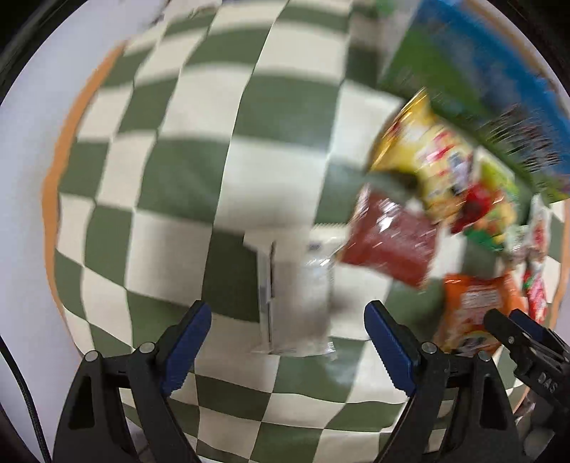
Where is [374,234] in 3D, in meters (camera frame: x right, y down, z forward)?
(0.069, -0.005, 0.163)

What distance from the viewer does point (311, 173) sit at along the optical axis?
16.2 centimetres

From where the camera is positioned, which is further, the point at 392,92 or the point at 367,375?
the point at 367,375

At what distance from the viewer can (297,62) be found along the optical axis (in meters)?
0.15

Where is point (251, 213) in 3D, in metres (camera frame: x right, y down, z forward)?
(-0.028, -0.022, 0.170)

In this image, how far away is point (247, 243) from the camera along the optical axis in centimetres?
17.1

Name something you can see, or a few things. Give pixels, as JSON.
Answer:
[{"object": "clear-wrapped white packet", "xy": [303, 303]}]

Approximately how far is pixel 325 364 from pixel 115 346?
25.6cm

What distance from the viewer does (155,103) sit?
166mm

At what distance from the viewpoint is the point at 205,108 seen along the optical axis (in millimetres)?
163

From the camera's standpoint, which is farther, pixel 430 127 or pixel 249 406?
pixel 249 406

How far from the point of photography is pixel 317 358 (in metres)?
0.18

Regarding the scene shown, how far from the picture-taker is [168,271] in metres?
0.18

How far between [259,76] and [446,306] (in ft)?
0.93

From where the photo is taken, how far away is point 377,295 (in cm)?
17.6

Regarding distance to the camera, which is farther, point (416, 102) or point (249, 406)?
point (249, 406)

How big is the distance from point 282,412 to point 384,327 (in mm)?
192

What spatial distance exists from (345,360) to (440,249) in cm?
13.8
